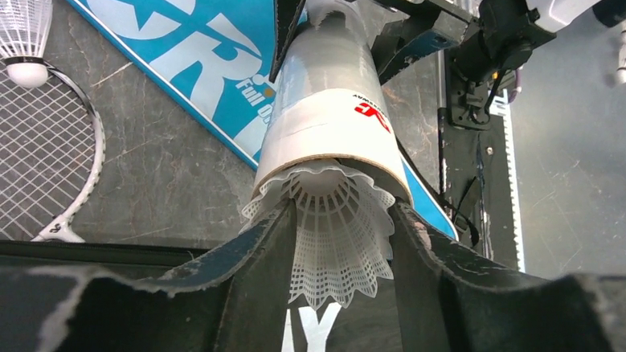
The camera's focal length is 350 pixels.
### Suppose the white shuttlecock located at (x=24, y=7) is slid to the right in the camera's view while the gripper stays still. Relative to the gripper, is the white shuttlecock located at (x=24, y=7) moving away from it or toward it?
toward it

### Would the racket located at (x=51, y=121) sit on the right once the photo is rotated through 180 degrees?
yes

